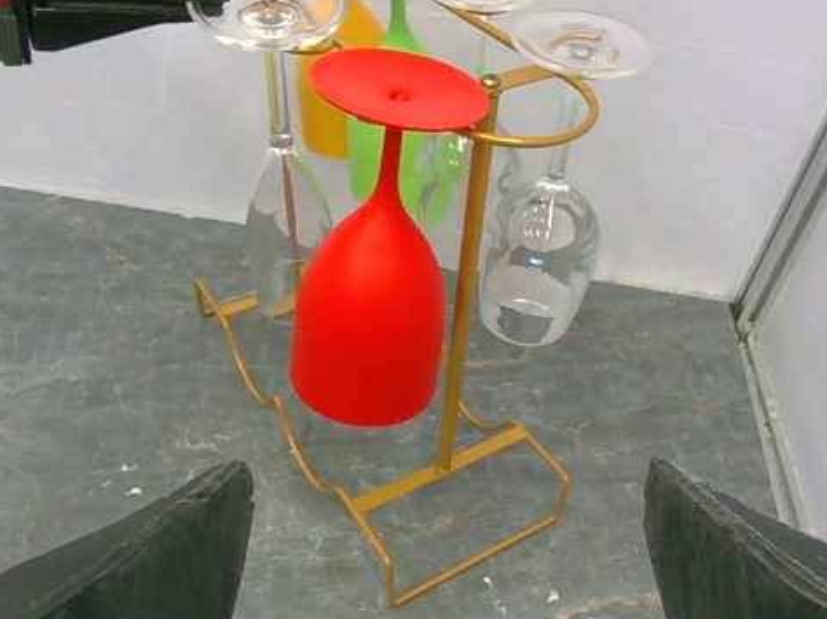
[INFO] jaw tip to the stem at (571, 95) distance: 11 inches
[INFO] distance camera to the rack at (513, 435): 23 inches
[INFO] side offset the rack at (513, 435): 2 inches right
